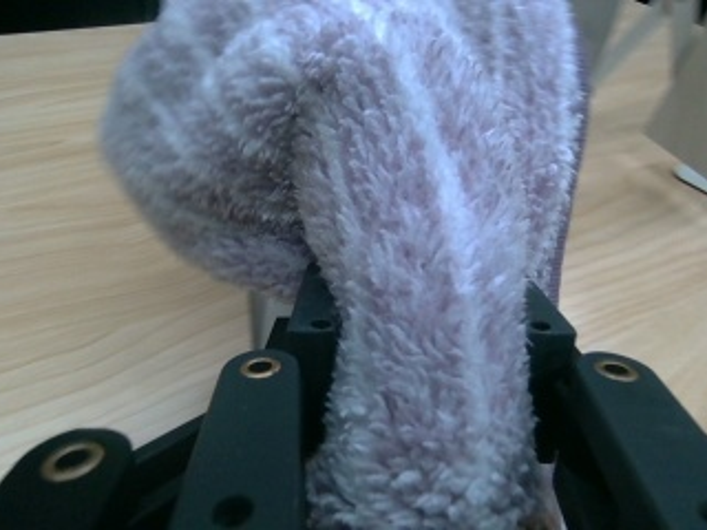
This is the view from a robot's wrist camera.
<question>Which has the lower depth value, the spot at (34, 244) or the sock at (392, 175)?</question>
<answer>The sock at (392, 175).</answer>
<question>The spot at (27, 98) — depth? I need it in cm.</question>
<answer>Roughly 30.8 cm.</answer>
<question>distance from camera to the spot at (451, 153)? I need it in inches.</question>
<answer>Roughly 3.1 in.</answer>
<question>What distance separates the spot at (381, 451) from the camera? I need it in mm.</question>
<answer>Roughly 67 mm.</answer>
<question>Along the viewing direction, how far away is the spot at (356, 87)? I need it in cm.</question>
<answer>Roughly 8.0 cm.</answer>
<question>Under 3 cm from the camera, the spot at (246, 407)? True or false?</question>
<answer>False.</answer>
